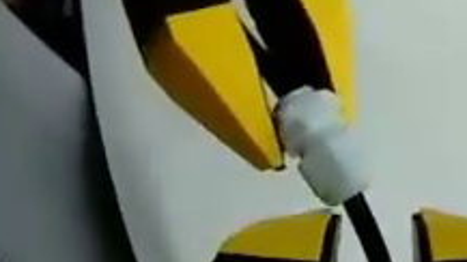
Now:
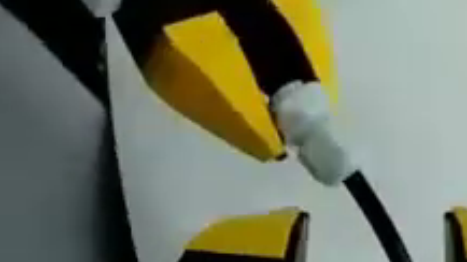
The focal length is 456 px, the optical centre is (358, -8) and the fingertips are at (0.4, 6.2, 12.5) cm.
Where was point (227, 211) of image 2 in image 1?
[247, 210]
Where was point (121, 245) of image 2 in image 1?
[112, 232]
